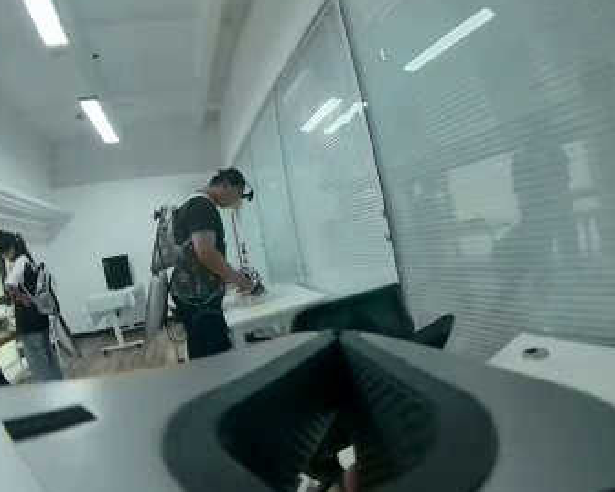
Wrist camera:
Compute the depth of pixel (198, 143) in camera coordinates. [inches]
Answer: 174.7 in, roughly.
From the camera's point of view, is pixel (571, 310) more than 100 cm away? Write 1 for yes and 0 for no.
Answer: 0
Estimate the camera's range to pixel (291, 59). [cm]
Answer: Its depth is about 159.8 cm.
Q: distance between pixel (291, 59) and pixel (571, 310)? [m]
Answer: That's roughly 1.957 m.
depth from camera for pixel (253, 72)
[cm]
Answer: 230.7 cm or so.
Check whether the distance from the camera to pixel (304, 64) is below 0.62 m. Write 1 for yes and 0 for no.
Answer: 0
